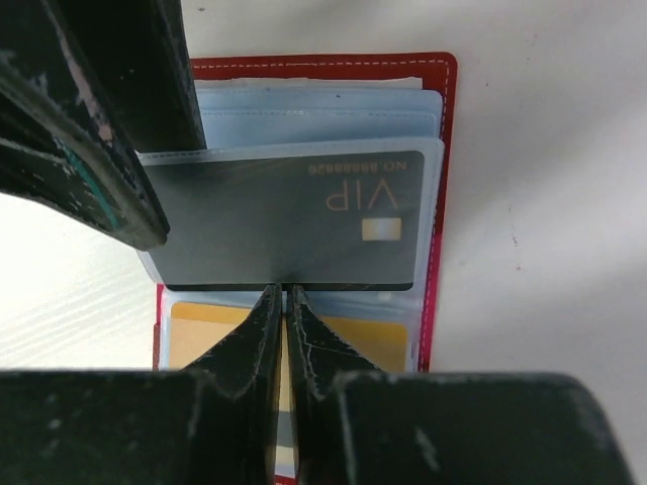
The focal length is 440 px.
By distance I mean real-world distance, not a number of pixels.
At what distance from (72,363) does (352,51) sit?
16.6 cm

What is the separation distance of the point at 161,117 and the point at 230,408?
0.276 feet

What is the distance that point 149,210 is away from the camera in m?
0.09

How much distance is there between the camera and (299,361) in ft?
0.28

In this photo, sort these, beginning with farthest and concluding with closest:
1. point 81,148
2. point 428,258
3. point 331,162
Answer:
point 428,258 > point 331,162 > point 81,148

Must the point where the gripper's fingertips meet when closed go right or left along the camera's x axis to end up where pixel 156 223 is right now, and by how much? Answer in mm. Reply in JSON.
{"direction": "left", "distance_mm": 25}

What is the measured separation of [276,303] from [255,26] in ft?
0.33

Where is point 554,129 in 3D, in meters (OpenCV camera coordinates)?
(0.072, -0.035, 0.143)

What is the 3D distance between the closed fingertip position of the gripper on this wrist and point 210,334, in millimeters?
31

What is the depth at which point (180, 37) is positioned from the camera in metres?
0.09

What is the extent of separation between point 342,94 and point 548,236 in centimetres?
8.0

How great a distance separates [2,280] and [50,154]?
139mm

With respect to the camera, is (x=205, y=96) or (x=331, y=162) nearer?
(x=331, y=162)

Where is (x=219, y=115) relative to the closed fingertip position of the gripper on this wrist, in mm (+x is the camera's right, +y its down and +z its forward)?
(-22, -61, 1)

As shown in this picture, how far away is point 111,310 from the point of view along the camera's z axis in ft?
0.56

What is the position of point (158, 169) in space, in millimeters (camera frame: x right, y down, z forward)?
(-45, -20, 117)

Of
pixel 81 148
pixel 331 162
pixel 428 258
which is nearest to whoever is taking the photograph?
pixel 81 148

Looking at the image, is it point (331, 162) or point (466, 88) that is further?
point (466, 88)

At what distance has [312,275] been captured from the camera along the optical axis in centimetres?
14.1

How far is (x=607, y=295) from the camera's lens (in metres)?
0.14

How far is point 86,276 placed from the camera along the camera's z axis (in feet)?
0.56

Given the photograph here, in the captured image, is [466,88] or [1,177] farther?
[466,88]

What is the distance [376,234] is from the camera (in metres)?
0.13

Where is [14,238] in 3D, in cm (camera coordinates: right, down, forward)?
(-13.2, -0.2, 17.6)

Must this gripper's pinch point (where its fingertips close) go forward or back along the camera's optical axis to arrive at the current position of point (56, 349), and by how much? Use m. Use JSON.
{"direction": "forward", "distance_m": 0.028}

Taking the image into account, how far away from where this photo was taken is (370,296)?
0.14 metres

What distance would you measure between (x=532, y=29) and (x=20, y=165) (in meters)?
0.15
